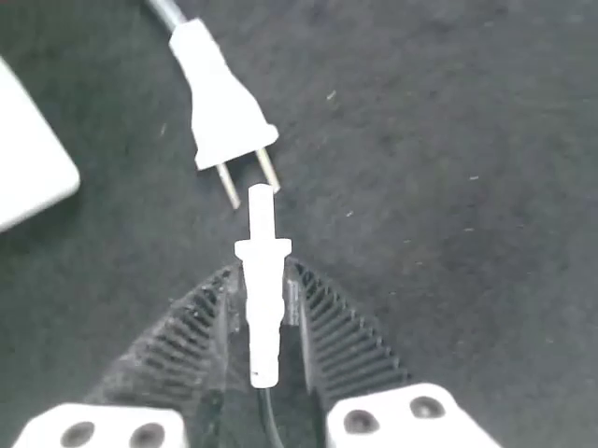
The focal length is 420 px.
camera to the narrow white plug at column 260, row 279 distance pls
1: 11.7cm
2: 25.2cm
1
For the log: distance between pixel column 128, row 192 and pixel column 566, row 350?
1: 17.3cm
2: 31.6cm
1
am i right that the loose white two-prong plug at column 221, row 108 is further from camera than pixel column 370, row 242
1: No
2: Yes
1
Is pixel column 128, row 192 further away from the camera than pixel column 584, row 157?
1: No
2: Yes
1
If I'm looking through this camera, how far away is pixel column 566, row 350?
1: 16.8cm
2: 26.7cm
3: 42.5cm
1
Along the viewing direction, how far away is pixel column 126, row 167?
1: 22.1cm
2: 38.2cm
3: 7.4cm
4: 12.8cm
4
